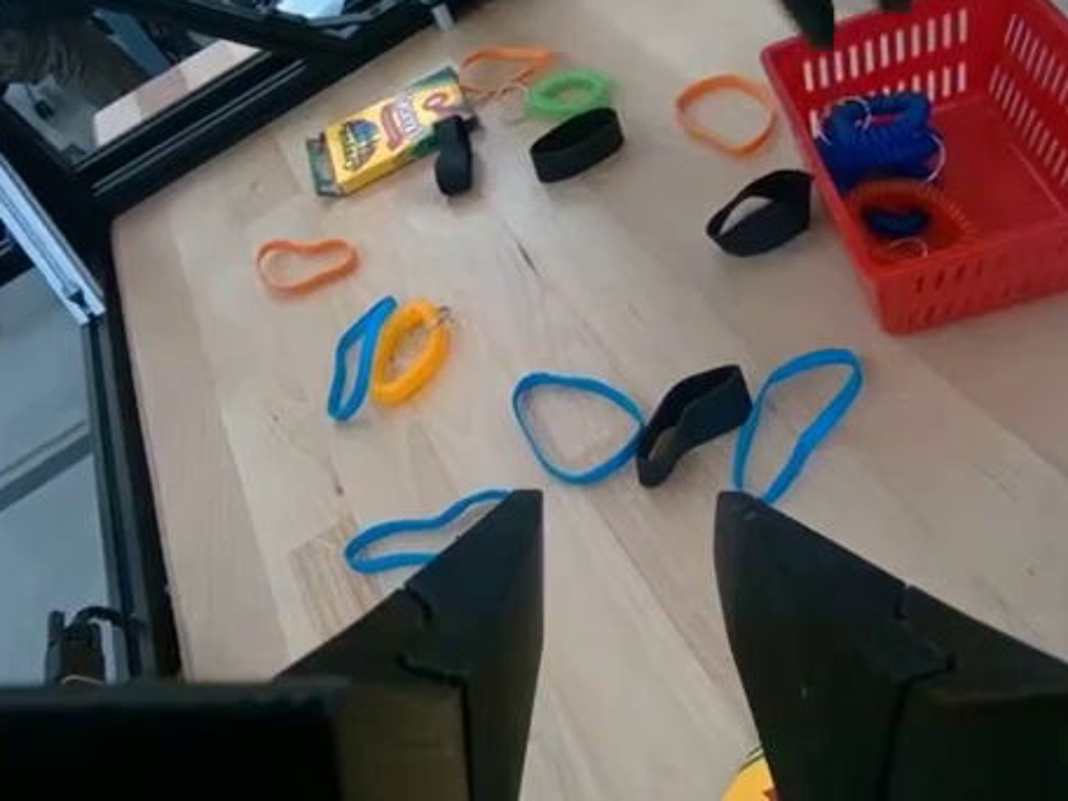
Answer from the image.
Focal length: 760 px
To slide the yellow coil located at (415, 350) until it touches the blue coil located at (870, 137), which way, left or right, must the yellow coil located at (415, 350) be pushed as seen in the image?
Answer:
right
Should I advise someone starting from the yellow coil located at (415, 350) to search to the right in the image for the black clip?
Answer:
yes
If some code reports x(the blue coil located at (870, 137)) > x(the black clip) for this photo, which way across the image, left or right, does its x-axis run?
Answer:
right
